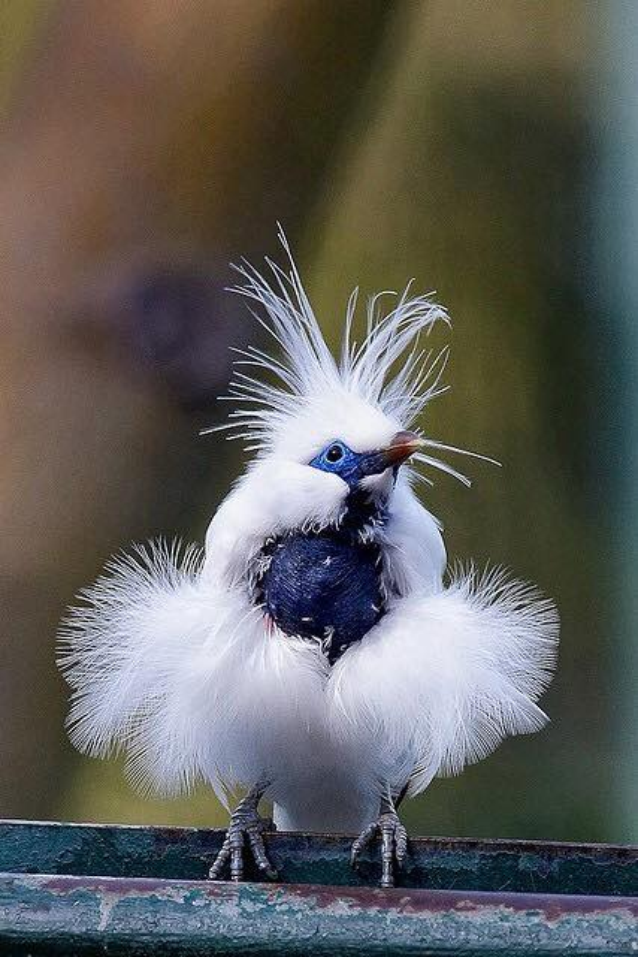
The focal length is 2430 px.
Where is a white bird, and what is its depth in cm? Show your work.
Pixel: (311, 606)
Edges: (235, 879), (378, 296)
Apparent size = √((378 − 235)² + (879 − 296)²) = 600 px
True size ≈ 23.0 cm
Depth = focal length × true size / apparent size = 2430 × 23.0 / 600 = 93.2 cm
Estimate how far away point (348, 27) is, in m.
1.15
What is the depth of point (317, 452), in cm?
93.6
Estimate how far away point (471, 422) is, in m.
1.17
